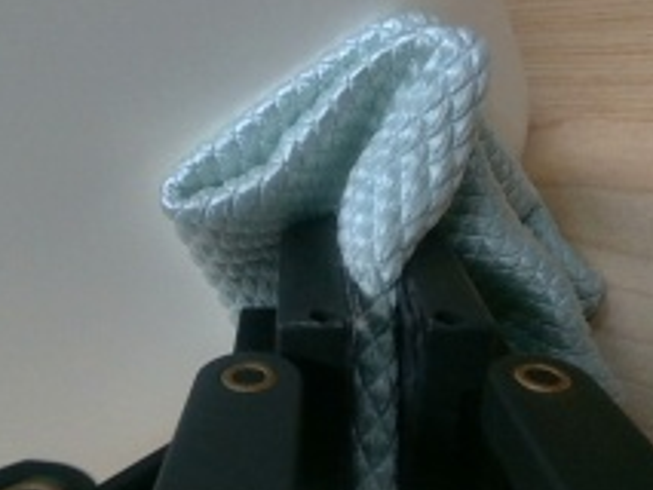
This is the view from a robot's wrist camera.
Given the spot at (x=642, y=222) and the spot at (x=544, y=421), return the one farther from the camera.
Options: the spot at (x=642, y=222) | the spot at (x=544, y=421)
the spot at (x=642, y=222)
Tell me if the spot at (x=326, y=338) is farther away than the spot at (x=191, y=169).
Options: No | Yes
No
How far does the camera sit from the spot at (x=636, y=139)?
Options: 13.9 cm | 97.7 cm | 51.0 cm | 26.6 cm
13.9 cm
what depth is the spot at (x=565, y=283) at
Options: 10.6 cm | 36.7 cm | 19.8 cm | 68.2 cm
10.6 cm
Depth estimate for the spot at (x=519, y=399), please.
Options: 1.6 cm | 6.8 cm | 3.3 cm
6.8 cm
